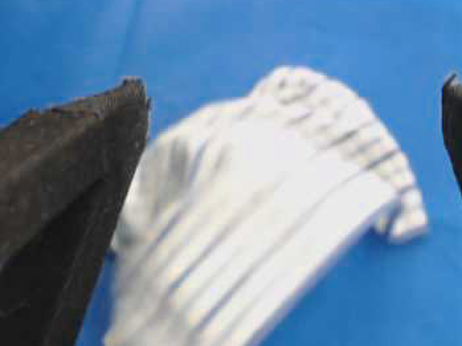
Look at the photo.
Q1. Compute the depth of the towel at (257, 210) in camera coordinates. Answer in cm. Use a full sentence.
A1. By my estimate, the towel at (257, 210) is 55.4 centimeters from the camera.

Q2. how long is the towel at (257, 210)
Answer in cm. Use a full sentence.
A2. The object referred to as the towel at (257, 210) is roughly 21.8 centimeters long.

